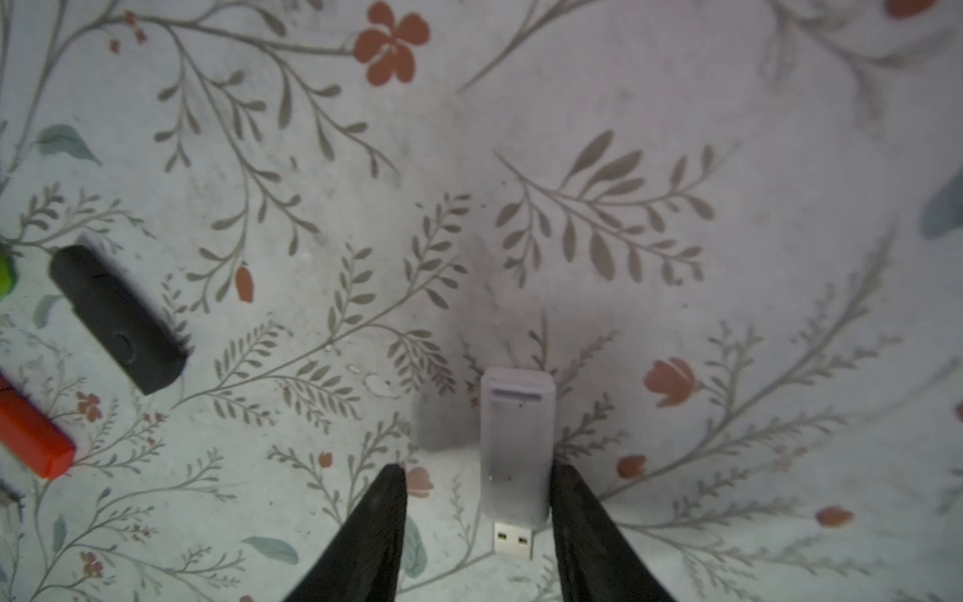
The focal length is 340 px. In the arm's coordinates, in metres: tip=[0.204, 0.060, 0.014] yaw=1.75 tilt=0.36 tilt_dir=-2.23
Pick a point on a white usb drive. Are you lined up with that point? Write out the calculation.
White usb drive: at (515, 448)
Going straight down, the gripper lands at: (479, 486)
Error right in the picture ≈ 0.011 m
Error up in the picture ≈ 0.013 m
Picture right, in the arm's axes = (cos(yaw), sin(yaw)) = (cos(1.75), sin(1.75)) = (-0.178, 0.984)
Picture up, in the arm's axes = (-sin(yaw), cos(yaw)) = (-0.984, -0.178)
Move = error right * picture right + error up * picture up = 0.011 * (-0.178, 0.984) + 0.013 * (-0.984, -0.178) = (-0.015, 0.009) m
Target = tip + move = (0.204, 0.060) + (-0.015, 0.009) = (0.189, 0.069) m
Length of the move = sqrt((-0.015)^2 + 0.009^2) = 0.017 m
Lined up (within 0.02 m)? 0.017 < 0.02, so yes
